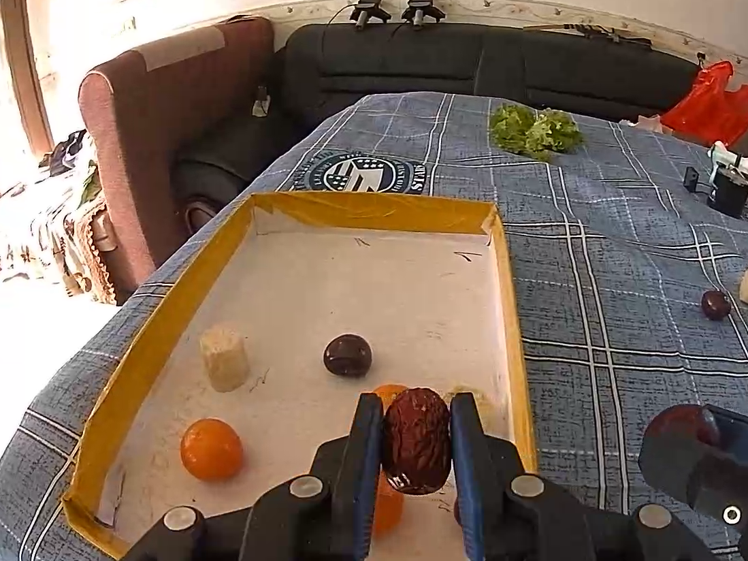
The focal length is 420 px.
Input: Suppose the lens is sharp at the distance of the wrinkled red date located at (416,440). Is the dark plum located at (347,355) blurry from being in front of the focus or behind the focus?
[A] in front of the focus
[B] behind the focus
Output: B
Input: If the image were rotated a full 360 degrees, which side would the armchair located at (167,110) be on, right or left?
[A] left
[B] right
Output: A
Input: If the image were mirrored left-to-right, which side would the black cup located at (728,188) be on relative to the armchair located at (167,110), right or left?
[A] left
[B] right
Output: A
Input: If this image were a map with north pointing up, which of the wrinkled red date located at (416,440) or the black cup located at (728,188) would lie further north?
[A] the black cup
[B] the wrinkled red date
Output: A
Input: Moving straight from the camera at a steady speed, which of the dark plum located at (347,355) or the armchair located at (167,110) would be reached sooner?
[A] the dark plum
[B] the armchair
Output: A
Input: Would pushing the dark plum located at (347,355) away from the black cup located at (728,188) send it rightward in this image?
[A] no
[B] yes
Output: A
